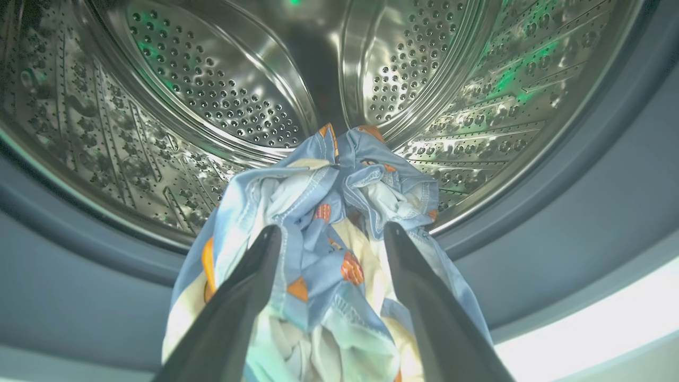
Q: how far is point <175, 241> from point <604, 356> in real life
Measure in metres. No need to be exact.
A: 0.28 m or so.
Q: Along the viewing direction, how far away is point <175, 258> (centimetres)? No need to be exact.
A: 18 cm, roughly.
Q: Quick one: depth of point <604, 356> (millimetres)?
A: Looks like 132 mm.
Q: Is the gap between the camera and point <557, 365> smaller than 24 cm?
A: yes
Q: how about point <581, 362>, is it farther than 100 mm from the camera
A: yes
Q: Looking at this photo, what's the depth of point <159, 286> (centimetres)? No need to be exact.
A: Estimated at 16 cm.
